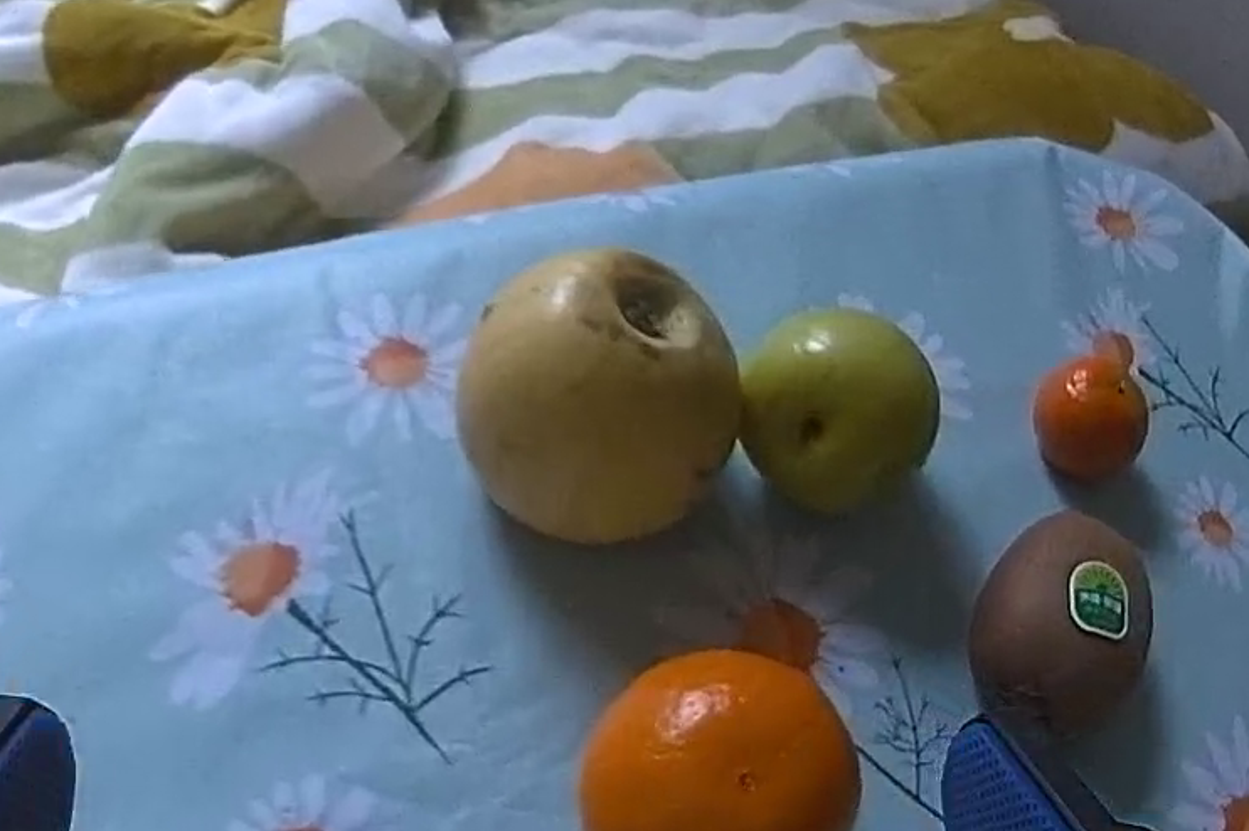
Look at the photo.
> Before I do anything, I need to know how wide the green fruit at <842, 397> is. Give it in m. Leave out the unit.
0.051
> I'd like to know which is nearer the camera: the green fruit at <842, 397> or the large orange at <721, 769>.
large orange
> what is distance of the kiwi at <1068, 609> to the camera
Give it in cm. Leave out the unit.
22.1
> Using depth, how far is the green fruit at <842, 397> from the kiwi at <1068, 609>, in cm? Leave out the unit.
7.7
